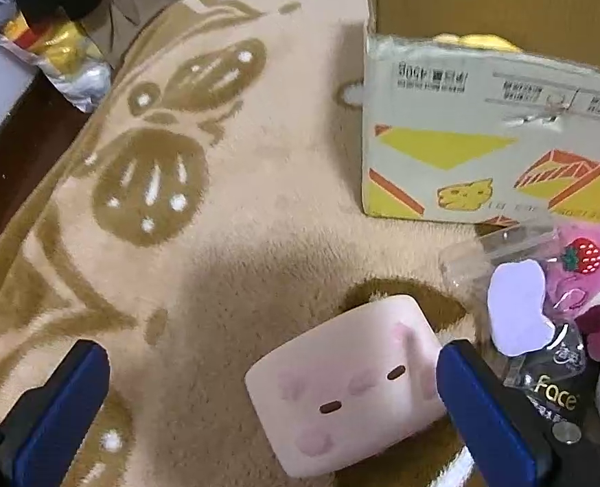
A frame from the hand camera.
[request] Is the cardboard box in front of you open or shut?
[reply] Open at the top
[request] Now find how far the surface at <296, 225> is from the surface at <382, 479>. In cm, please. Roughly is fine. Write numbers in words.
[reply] fourteen centimetres
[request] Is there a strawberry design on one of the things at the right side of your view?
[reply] Yes, there is a red strawberry design on a pink item at the right.
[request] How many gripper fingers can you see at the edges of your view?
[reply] You can see two gripper fingers.
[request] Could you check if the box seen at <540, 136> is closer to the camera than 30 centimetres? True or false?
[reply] true
